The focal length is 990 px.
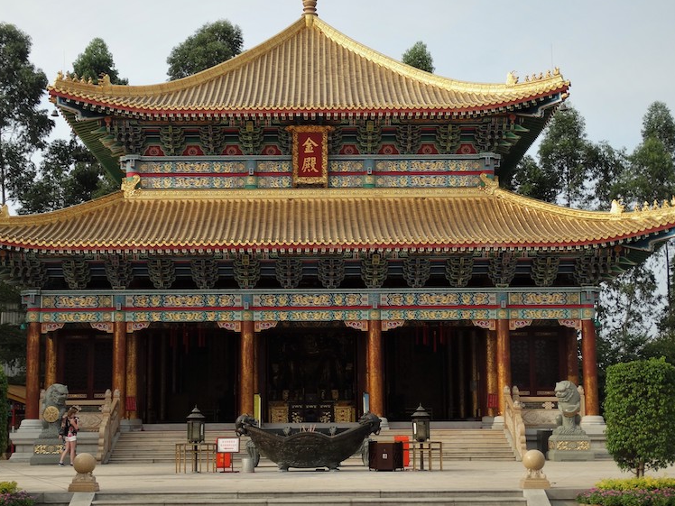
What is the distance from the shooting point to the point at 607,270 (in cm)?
3049

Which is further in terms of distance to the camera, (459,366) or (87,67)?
(87,67)

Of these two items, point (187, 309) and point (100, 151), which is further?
point (100, 151)

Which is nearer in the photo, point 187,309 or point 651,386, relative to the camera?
point 651,386

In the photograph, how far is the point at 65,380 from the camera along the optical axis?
30.5 metres

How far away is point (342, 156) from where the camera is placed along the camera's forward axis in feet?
106

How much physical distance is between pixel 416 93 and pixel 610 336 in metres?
20.8

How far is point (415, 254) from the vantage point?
29.5 meters

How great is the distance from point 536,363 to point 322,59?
13351 millimetres

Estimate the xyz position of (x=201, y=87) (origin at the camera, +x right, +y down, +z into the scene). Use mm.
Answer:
(-4591, -5585, 33269)

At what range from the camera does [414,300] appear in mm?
29994

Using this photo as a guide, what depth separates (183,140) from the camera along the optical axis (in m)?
32.3

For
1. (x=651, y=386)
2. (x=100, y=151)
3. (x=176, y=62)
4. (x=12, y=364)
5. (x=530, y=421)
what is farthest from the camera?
(x=176, y=62)

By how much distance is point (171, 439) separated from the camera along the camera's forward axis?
90.9ft

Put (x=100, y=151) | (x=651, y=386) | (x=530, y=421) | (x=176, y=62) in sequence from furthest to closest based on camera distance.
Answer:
(x=176, y=62)
(x=100, y=151)
(x=530, y=421)
(x=651, y=386)

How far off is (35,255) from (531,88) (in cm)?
1598

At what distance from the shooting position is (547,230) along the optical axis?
2953 cm

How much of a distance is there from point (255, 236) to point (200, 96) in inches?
246

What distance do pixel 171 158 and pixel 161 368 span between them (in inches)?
274

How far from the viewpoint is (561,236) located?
28776 millimetres

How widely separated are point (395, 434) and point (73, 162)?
2906 cm

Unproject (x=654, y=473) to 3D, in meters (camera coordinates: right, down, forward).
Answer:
(6.88, 4.80, 21.81)

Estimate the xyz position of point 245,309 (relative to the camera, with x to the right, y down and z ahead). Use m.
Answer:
(-2.76, 1.71, 29.74)
